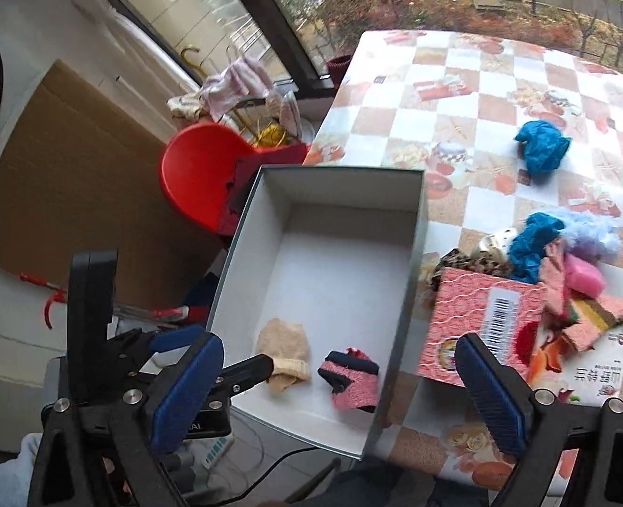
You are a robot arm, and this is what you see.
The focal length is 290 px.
Out of the spot at pixel (x=392, y=171) and the spot at pixel (x=90, y=220), which one is the farther away? Answer in a sentence. -> In this photo, of the spot at pixel (x=392, y=171) and the spot at pixel (x=90, y=220), the more distant one is the spot at pixel (x=90, y=220).
Distance of the spot at pixel (x=431, y=190) from the lens? Answer in a sentence. -> From the viewpoint of this photo, the spot at pixel (x=431, y=190) is 36.0 centimeters away.
What is the depth value of the spot at pixel (x=159, y=176)? Answer in a sentence. -> Seen from the camera, the spot at pixel (x=159, y=176) lies at a depth of 69.4 centimeters.
Please report the distance between the lens and the spot at pixel (x=436, y=157). Answer in a sentence. -> In camera coordinates, the spot at pixel (x=436, y=157) has a depth of 37.1 centimeters.
Is the spot at pixel (x=526, y=156) at less than 10 centimeters from the camera? Reply YES or NO. -> NO
Report the depth value at the spot at pixel (x=422, y=350). Answer in a sentence. -> The distance between the camera and the spot at pixel (x=422, y=350) comes out to 30.2 centimeters.
